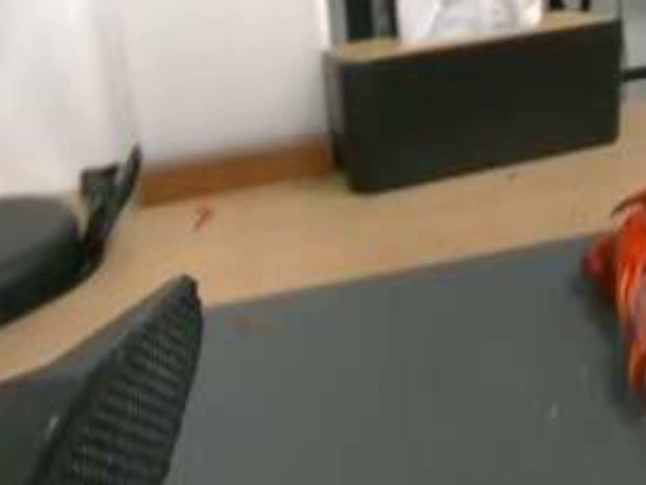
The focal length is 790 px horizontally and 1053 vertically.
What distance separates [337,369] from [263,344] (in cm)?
5.1

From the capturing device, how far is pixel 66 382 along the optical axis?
98 millimetres

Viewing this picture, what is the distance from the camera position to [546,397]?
1.113 feet

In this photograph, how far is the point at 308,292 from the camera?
0.47 meters

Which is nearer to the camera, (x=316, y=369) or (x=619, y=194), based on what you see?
(x=316, y=369)

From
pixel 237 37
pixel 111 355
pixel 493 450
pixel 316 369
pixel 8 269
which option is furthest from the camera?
pixel 237 37

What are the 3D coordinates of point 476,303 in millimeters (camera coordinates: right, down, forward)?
(84, 25, 421)

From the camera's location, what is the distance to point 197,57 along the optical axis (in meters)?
0.62

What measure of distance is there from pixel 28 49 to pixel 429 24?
314 millimetres

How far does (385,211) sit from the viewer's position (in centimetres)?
55.8

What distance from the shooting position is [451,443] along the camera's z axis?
1.064ft

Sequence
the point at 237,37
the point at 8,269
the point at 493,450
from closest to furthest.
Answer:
the point at 493,450, the point at 8,269, the point at 237,37

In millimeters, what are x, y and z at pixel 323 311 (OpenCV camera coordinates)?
(2, 29, 443)

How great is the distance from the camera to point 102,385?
0.10m

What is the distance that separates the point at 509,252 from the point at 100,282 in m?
0.26

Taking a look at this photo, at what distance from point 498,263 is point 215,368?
0.550 feet

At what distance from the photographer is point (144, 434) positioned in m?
0.11

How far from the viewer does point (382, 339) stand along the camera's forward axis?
405mm

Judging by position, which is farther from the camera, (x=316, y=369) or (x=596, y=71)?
(x=596, y=71)

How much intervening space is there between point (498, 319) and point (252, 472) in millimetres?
144

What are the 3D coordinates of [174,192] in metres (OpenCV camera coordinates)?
(-0.112, -0.029, 0.637)

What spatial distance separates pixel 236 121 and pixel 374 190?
0.415ft

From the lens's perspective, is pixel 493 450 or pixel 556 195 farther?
pixel 556 195
